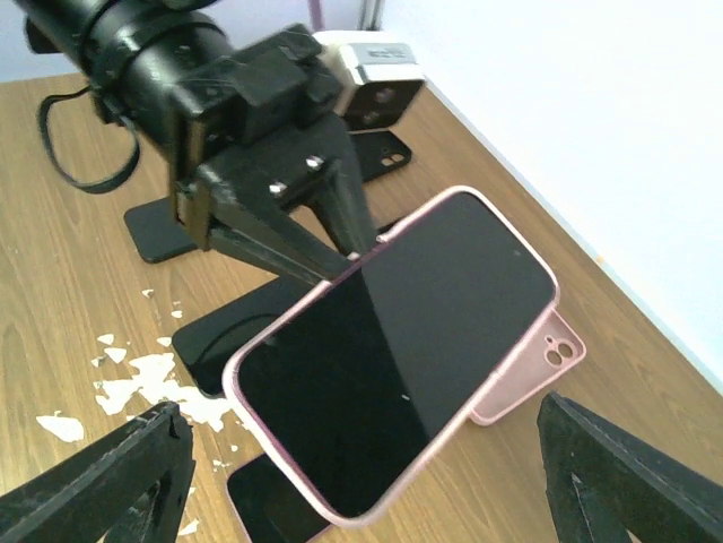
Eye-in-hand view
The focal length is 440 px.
Measured in the wrist cam image, the pale pink case at x=305, y=487's vertical distance from the end effector's aim line is 53mm down.
From the fingertips, the distance to the pink phone case at x=550, y=353 comes to 391mm.
In the pointing direction, the distance still to close between the jaws and the pale pink case at x=305, y=487 is 26mm.
Measured sideways from the fingers, the position of the pale pink case at x=305, y=487 is 19mm to the left.
